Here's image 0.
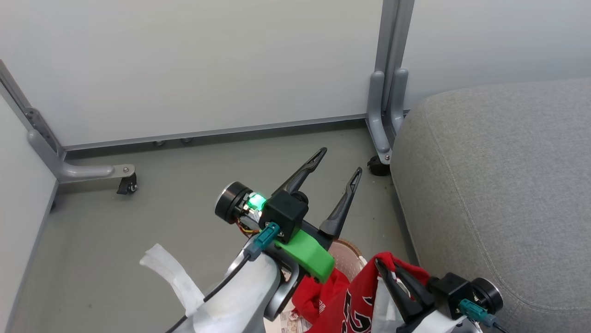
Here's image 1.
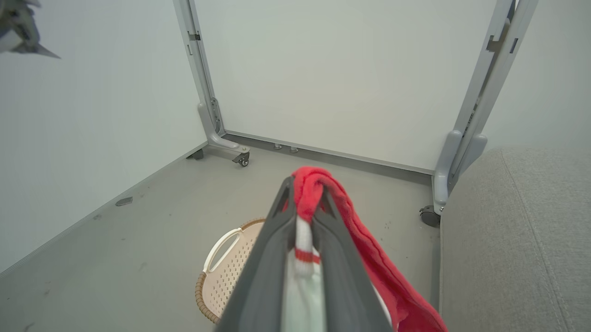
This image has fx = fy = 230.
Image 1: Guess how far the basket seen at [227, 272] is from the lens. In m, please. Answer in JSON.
{"estimate_m": 0.493}
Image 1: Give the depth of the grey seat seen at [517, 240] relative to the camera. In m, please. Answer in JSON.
{"estimate_m": 0.275}
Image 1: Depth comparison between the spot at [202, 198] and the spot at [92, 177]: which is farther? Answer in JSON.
{"estimate": "spot at [202, 198]"}
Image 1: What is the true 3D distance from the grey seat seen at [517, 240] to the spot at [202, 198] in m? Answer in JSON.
{"estimate_m": 0.840}
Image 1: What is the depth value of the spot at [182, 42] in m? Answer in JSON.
{"estimate_m": 0.806}
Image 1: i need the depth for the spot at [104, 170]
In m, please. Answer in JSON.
{"estimate_m": 0.679}
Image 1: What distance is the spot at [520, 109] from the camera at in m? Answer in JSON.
{"estimate_m": 0.590}
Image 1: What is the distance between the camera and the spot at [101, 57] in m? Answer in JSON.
{"estimate_m": 0.608}
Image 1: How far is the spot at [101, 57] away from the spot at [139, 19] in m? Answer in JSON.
{"estimate_m": 0.168}
